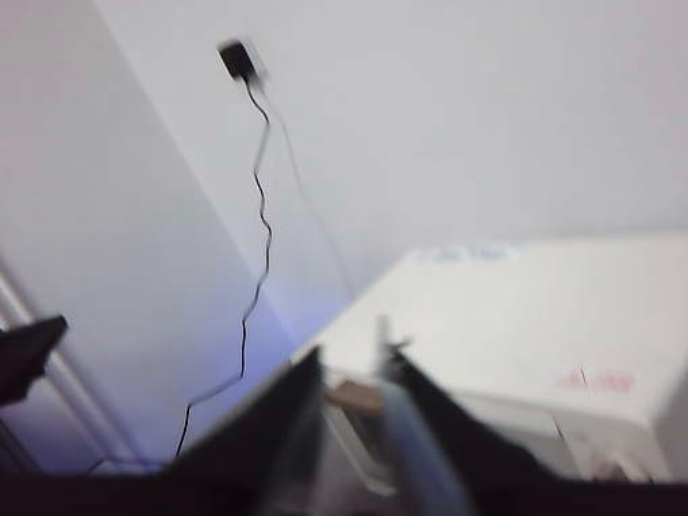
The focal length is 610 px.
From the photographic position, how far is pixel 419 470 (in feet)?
0.309

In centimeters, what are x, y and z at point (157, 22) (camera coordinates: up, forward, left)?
(40.6, 104.9, 32.0)

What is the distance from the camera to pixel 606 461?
14.07 inches

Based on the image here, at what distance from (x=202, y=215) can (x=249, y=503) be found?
125.6cm

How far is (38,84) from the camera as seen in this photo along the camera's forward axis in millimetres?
1117

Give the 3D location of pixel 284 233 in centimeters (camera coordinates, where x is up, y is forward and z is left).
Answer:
(4.6, 112.7, 11.0)

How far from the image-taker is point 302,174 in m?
1.006

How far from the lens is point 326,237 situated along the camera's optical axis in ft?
3.443

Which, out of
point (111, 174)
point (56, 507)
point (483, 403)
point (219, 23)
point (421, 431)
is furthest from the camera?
point (111, 174)

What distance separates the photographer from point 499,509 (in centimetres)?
6.3

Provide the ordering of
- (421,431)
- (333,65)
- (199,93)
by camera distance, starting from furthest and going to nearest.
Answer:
(199,93) → (333,65) → (421,431)

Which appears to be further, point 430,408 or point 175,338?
point 175,338

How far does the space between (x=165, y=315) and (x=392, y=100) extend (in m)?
0.771

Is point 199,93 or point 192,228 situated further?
point 192,228

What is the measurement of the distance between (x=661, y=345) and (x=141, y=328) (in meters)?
1.139

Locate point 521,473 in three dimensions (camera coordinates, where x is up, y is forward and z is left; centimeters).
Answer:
(-2.8, 8.0, -2.3)

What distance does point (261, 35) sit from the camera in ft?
2.956

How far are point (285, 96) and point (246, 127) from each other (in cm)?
13.1

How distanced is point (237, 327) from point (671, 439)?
113.1cm

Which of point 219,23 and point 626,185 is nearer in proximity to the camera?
point 626,185

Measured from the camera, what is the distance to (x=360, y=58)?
0.791 m

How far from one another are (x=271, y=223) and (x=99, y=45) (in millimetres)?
460

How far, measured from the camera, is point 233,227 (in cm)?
124.6
